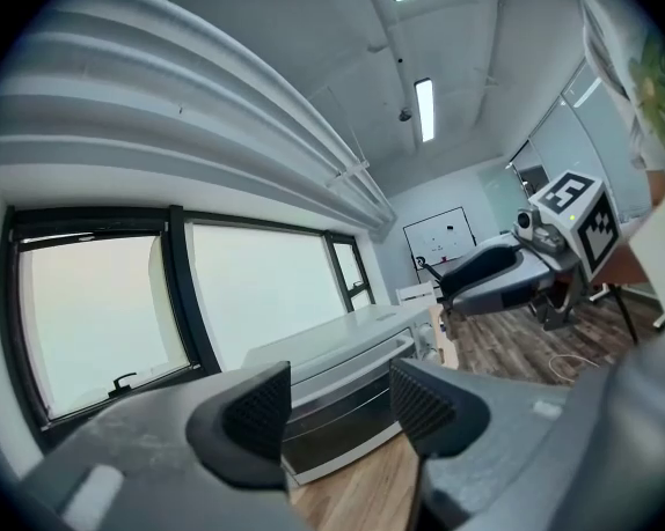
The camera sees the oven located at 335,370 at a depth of 0.9 feet.
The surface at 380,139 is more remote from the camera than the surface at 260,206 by 4.2 feet.
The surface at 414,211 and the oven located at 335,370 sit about 10.9 feet from each other.
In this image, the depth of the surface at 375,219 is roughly 9.6 feet.
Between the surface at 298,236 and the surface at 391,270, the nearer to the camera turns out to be the surface at 298,236.
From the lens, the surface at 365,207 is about 8.0 feet away.
